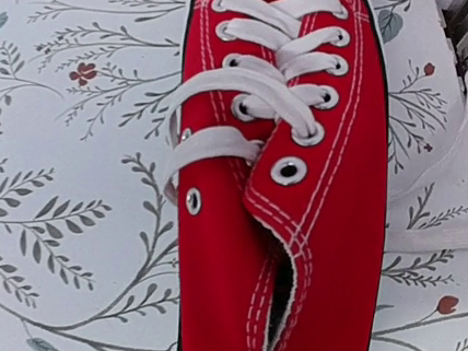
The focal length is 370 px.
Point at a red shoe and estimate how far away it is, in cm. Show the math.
Pixel: (283, 72)
Edge pixels: (179, 190), (385, 190)
Apparent size = 385 - 179 = 206 px
Real size: about 6.4 cm
Distance = focal length * real size / apparent size = 370 * 6.4 / 206 = 11.5 cm
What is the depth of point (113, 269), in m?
0.148
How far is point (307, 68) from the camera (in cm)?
11.9
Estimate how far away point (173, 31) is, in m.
0.180
